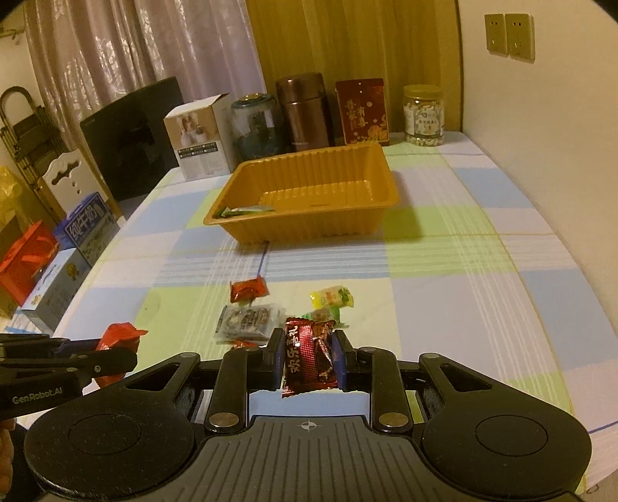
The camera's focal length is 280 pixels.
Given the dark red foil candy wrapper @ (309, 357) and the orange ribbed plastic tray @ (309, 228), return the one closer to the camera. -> The dark red foil candy wrapper sits closer.
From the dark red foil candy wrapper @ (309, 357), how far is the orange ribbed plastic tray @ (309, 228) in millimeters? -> Just about 287 millimeters.
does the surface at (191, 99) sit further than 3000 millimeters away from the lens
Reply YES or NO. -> NO
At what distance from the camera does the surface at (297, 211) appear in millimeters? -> Approximately 364 millimeters.
